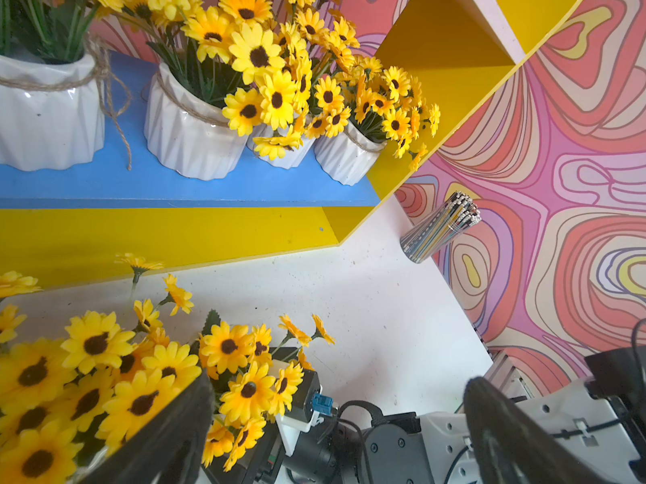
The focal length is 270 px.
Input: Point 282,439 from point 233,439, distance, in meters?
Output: It comes to 0.057m.
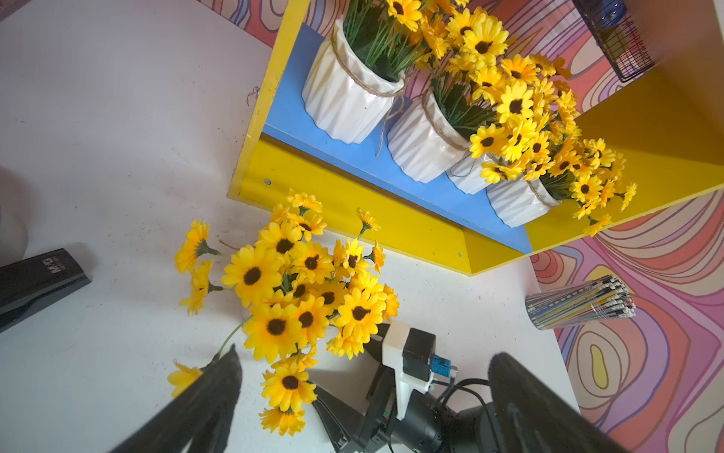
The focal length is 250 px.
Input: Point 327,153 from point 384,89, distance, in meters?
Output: It comes to 0.081m.
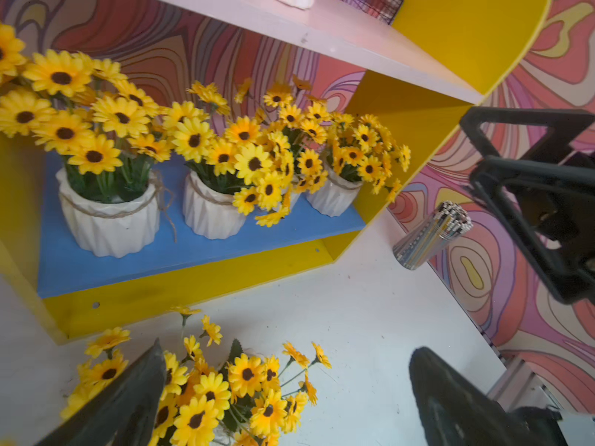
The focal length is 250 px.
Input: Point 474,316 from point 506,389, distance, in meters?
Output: It comes to 0.198m.
